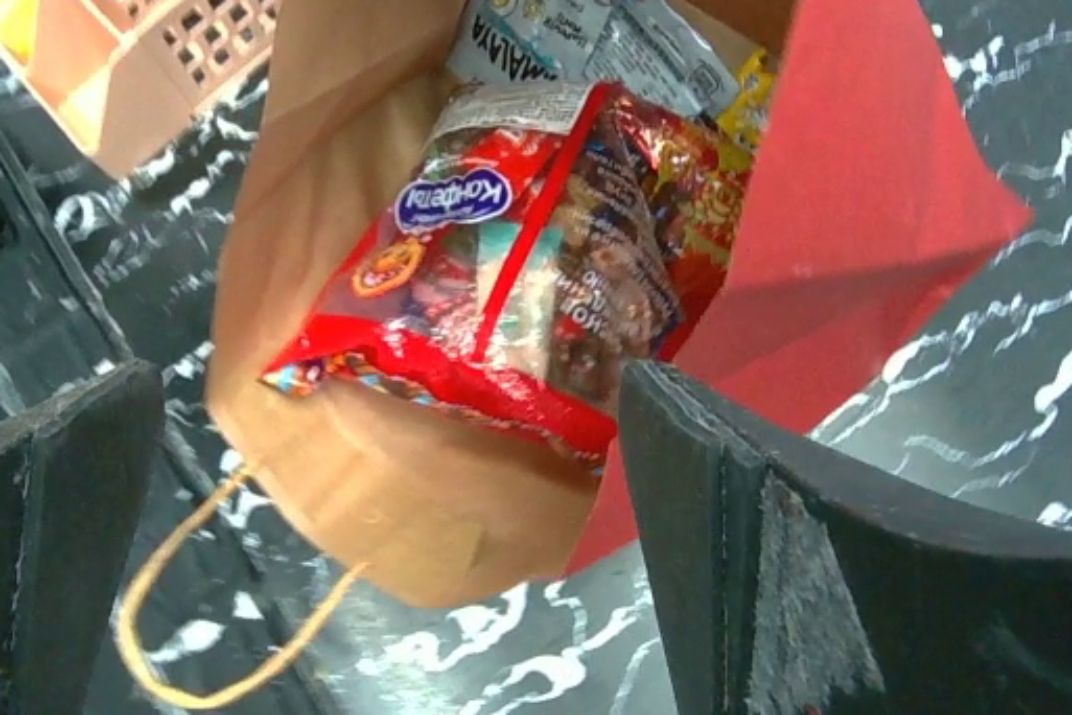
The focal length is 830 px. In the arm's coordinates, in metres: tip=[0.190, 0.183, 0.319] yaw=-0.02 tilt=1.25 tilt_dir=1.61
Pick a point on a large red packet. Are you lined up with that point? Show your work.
Large red packet: at (540, 274)
Going straight down, the gripper lands at: (501, 506)
Gap right in the picture ≈ 0.024 m
Gap up in the picture ≈ 0.089 m
Picture right, in the arm's axes = (cos(yaw), sin(yaw)) = (cos(-0.02), sin(-0.02)) = (1.000, -0.020)
Picture up, in the arm's axes = (-sin(yaw), cos(yaw)) = (0.020, 1.000)
Move = gap right · picture right + gap up · picture up = 0.024 · (1.000, -0.020) + 0.089 · (0.020, 1.000) = (0.026, 0.089) m
New position = tip + move = (0.190, 0.183) + (0.026, 0.089) = (0.216, 0.272) m
Distance to move = √(0.026² + 0.089²) = 0.093 m
Lined up (within 0.02 m)? 0.093 ≥ 0.02, so no
